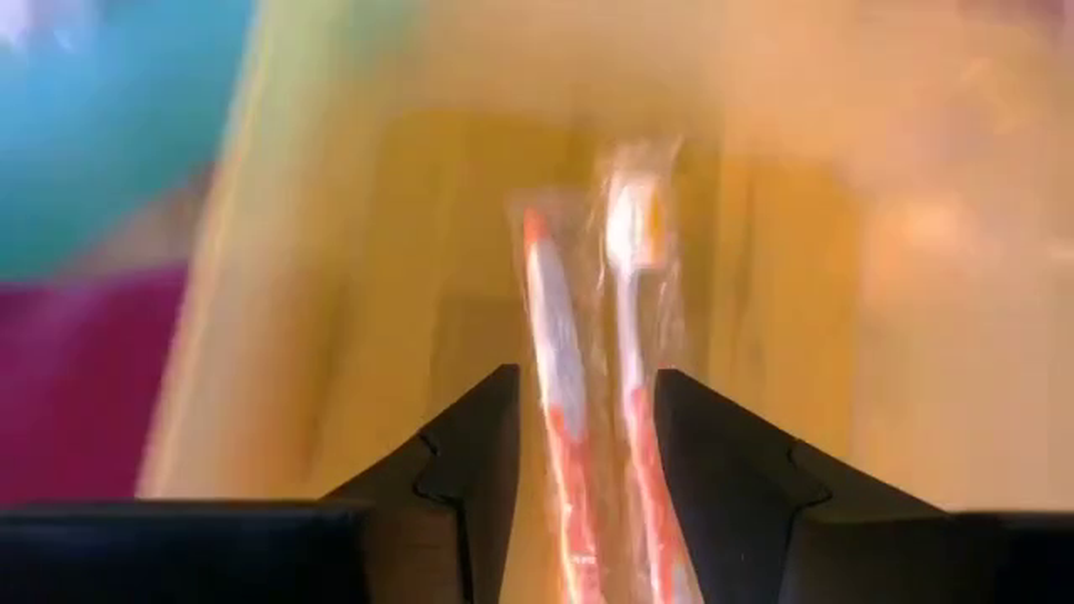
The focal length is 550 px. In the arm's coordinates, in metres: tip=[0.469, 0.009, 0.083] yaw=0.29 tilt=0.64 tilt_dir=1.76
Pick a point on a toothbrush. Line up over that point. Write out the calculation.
Toothbrush: at (561, 374)
Where the gripper would land: (567, 419)
Gap right in the image ≈ -0.002 m
Gap up in the image ≈ 0.012 m
Image right, in the arm's axes = (cos(yaw), sin(yaw)) = (cos(0.29), sin(0.29)) = (0.958, 0.286)
Image up, in the arm's axes = (-sin(yaw), cos(yaw)) = (-0.286, 0.958)
Move = gap right * image right + gap up * image up = -0.002 * (0.958, 0.286) + 0.012 * (-0.286, 0.958) = (-0.005, 0.011) m
Goal = tip + move = (0.469, 0.009) + (-0.005, 0.011) = (0.464, 0.020) m
Distance to move = sqrt((-0.005)^2 + 0.011^2) = 0.012 m
Lined up before the move (within 0.02 m)? 0.012 < 0.02, so yes
